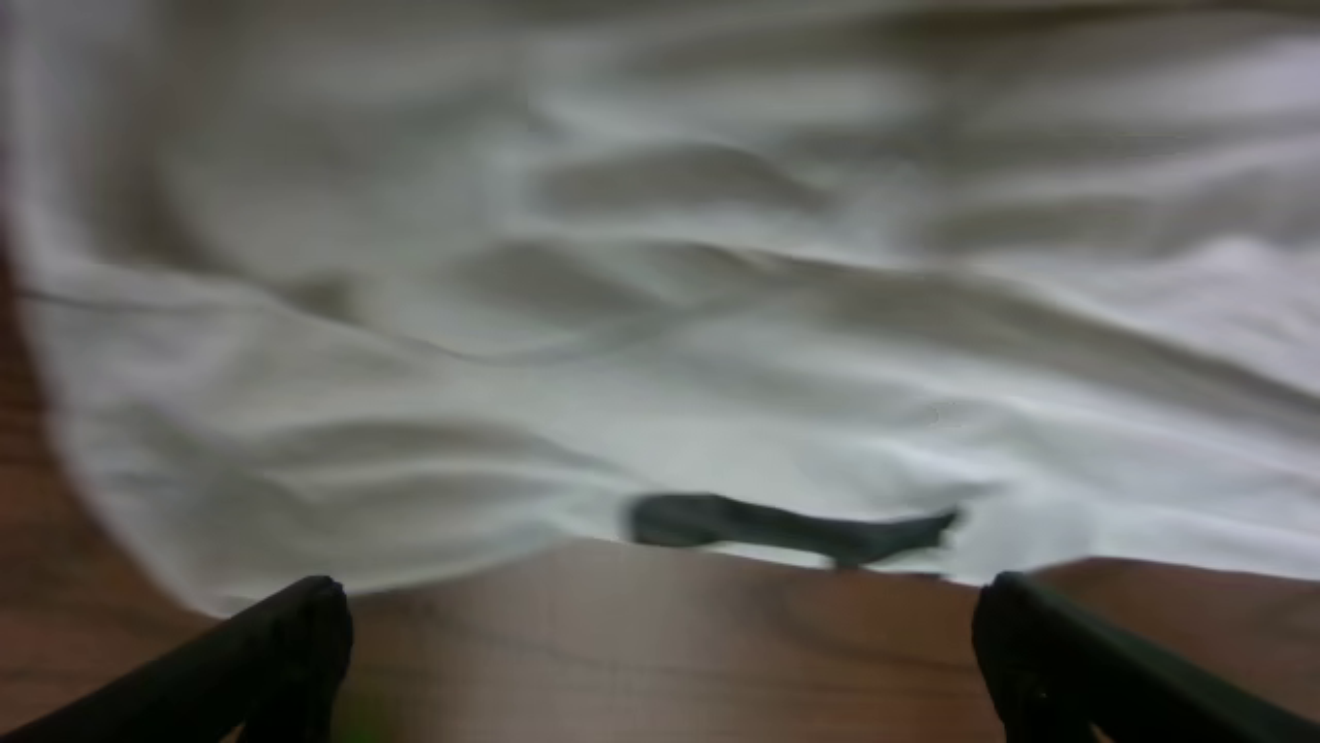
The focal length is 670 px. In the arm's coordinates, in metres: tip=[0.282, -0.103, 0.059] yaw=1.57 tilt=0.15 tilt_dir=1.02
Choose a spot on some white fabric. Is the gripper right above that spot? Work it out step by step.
White fabric: pixel (491, 265)
Going straight down, the gripper lands at: (622, 359)
Offset right in the picture ≈ -0.028 m
Offset up in the picture ≈ 0.025 m
Picture right, in the arm's axes = (cos(yaw), sin(yaw)) = (cos(1.57), sin(1.57)) = (0.001, 1.000)
Picture up, in the arm's axes = (-sin(yaw), cos(yaw)) = (-1.000, 0.001)
Move = offset right * picture right + offset up * picture up = -0.028 * (0.001, 1.000) + 0.025 * (-1.000, 0.001) = (-0.025, -0.028) m
Goal = tip + move = (0.282, -0.103) + (-0.025, -0.028) = (0.257, -0.131) m
Length of the move = sqrt((-0.025)^2 + (-0.028)^2) = 0.038 m
Lined up (within 0.02 m)? 0.038 >= 0.02, so no
